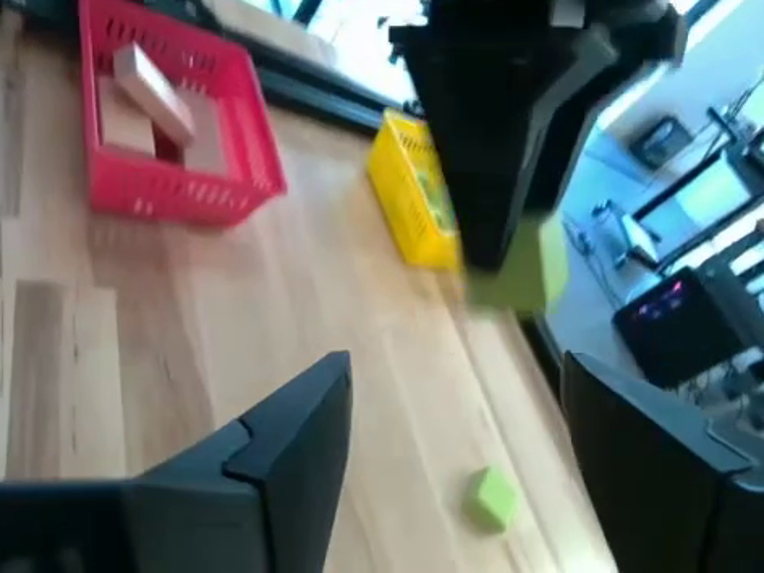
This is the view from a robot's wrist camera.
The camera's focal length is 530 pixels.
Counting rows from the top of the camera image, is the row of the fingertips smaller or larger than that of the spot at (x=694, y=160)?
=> larger
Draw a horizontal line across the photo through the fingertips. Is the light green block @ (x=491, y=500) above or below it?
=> below
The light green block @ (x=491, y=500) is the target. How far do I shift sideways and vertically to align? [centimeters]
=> right by 4.1; down by 20.0
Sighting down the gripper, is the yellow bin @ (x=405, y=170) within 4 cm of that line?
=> yes
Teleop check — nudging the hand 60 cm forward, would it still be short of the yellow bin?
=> no
